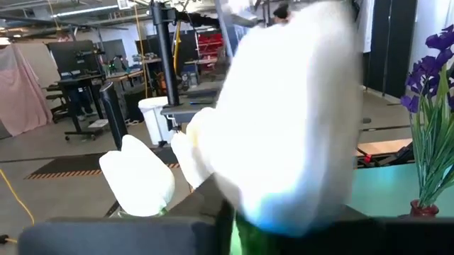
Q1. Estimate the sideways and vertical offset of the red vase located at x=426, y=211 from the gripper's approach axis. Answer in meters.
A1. 0.260 meters to the right, 0.157 meters down

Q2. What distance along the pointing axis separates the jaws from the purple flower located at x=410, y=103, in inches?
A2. about 8.1 inches

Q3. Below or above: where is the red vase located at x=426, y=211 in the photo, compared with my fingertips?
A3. below

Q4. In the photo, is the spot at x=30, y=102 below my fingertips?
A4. no

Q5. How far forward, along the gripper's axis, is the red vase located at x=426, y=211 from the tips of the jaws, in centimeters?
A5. about 15.9 centimeters

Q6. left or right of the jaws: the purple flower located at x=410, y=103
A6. right

